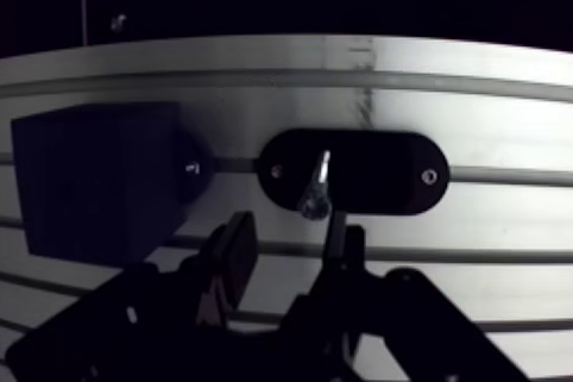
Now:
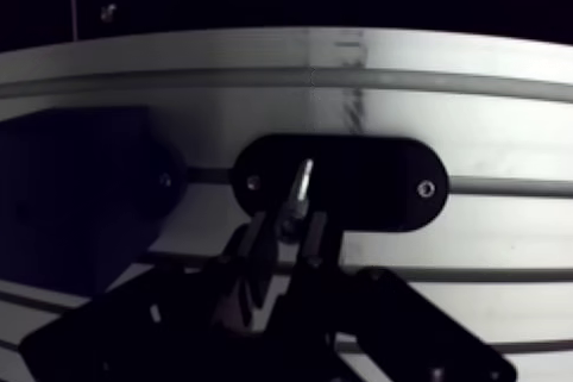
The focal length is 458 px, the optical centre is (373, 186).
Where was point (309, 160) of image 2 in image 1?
[327, 151]
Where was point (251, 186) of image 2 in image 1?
[275, 174]
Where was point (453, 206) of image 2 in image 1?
[452, 193]
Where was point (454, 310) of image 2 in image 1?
[453, 288]
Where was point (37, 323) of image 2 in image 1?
[60, 308]
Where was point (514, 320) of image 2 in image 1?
[509, 300]
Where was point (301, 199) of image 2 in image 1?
[322, 182]
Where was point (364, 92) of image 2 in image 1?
[373, 91]
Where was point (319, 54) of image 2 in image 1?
[334, 58]
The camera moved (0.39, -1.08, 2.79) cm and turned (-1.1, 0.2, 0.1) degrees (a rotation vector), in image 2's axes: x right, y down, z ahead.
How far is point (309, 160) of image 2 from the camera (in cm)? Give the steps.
In image 1: (327, 151)
Lens distortion: small
Without the rotation = (327, 151) rotated by (1.1, -0.2, -0.1) degrees = (325, 142)
Parallax in y = 142 - 160 = -18 px
Pixels from centre = 142 - 186 = -44 px
Depth = (focal length * move down - pixels from centre * move ahead) / parallax = (458 * (-1.08) - (-44) * 2.79) / (-18) = (-494.64 - (-122.76)) / (-18) = -371.88 / (-18) = 20.7 cm
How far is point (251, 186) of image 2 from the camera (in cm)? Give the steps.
In image 1: (275, 174)
Lens distortion: small
Without the rotation = (275, 174) rotated by (1.1, -0.2, -0.1) degrees = (273, 165)
Parallax in x = 273 - 251 = 22 px
Pixels from centre = 273 - 373 = -100 px
Depth = (focal length * move right - pixels from centre * move ahead) / parallax = (458 * 0.39 - (-100) * 2.79) / 22 = (178.62 - (-279)) / 22 = 457.62 / 22 = 20.8 cm
